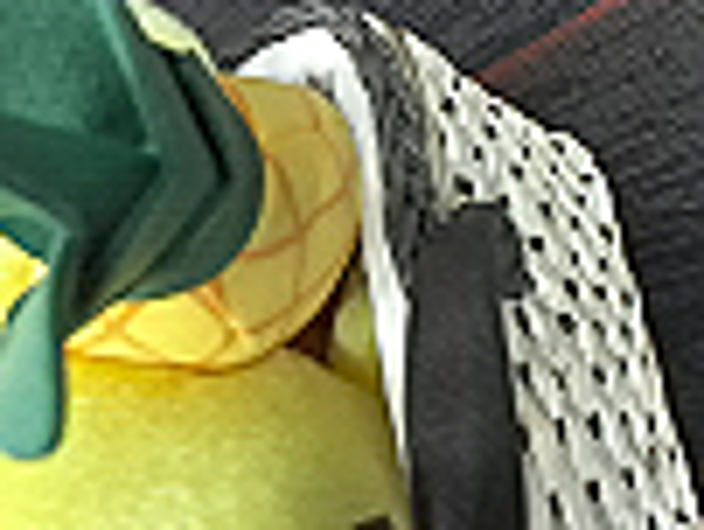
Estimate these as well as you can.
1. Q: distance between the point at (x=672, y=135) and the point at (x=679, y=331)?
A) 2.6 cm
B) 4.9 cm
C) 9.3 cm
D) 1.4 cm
C) 9.3 cm
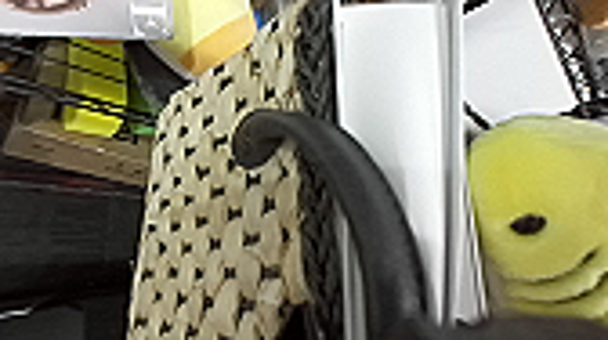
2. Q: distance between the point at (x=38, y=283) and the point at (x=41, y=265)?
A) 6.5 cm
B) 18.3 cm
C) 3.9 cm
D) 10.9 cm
C) 3.9 cm
